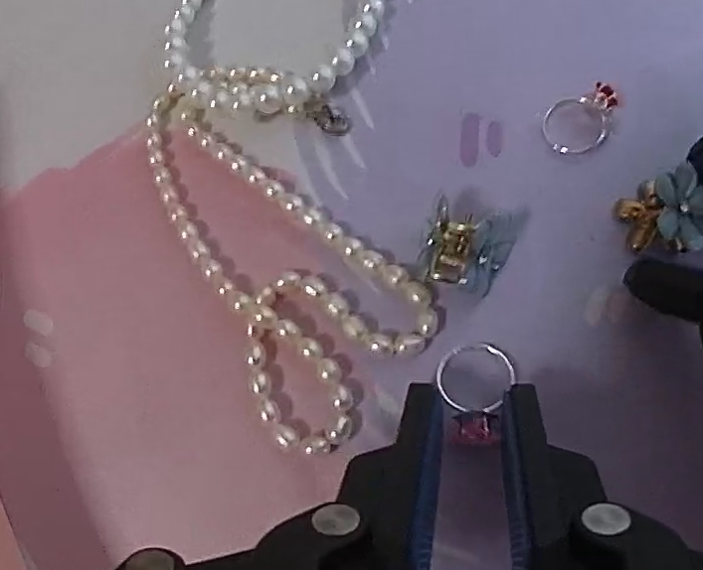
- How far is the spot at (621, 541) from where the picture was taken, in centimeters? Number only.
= 7.1
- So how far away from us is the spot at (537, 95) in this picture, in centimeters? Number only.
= 15.3
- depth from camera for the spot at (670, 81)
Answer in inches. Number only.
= 5.8
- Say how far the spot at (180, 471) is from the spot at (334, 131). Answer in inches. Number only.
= 3.7
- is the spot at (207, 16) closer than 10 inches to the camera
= yes
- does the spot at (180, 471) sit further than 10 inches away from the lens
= no
